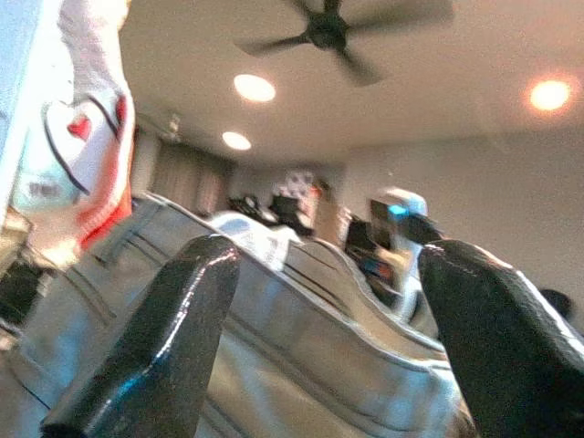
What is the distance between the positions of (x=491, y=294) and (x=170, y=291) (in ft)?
0.199

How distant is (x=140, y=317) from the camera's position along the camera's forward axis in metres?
0.062

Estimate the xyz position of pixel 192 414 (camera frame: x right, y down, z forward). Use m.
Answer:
(-0.020, 0.039, 0.074)

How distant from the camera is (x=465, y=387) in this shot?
82 millimetres

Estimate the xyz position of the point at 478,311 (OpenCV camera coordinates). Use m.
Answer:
(0.037, 0.019, 0.075)

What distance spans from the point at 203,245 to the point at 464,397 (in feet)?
0.224

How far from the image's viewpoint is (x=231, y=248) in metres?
0.095

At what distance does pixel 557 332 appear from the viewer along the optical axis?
60 millimetres

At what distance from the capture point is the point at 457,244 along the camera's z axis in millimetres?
93

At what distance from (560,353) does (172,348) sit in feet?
0.200

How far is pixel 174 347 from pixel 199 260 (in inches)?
0.85

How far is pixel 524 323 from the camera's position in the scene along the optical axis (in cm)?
6.3

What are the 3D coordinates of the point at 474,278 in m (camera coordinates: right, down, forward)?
(0.037, 0.013, 0.077)

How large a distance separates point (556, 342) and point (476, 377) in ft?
0.074

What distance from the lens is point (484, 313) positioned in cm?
7.3

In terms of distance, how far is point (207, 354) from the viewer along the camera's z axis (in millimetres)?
80

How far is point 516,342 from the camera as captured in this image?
6.4 centimetres
